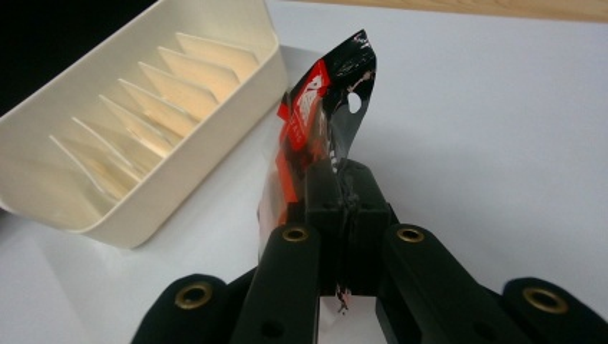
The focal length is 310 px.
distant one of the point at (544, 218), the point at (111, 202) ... the point at (111, 202)
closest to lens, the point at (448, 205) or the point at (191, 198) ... the point at (448, 205)
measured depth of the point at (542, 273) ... 16.2 cm
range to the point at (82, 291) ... 24.5 cm
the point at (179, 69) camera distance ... 31.9 cm
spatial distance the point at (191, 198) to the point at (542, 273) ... 24.8 cm
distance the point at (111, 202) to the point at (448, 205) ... 28.9 cm
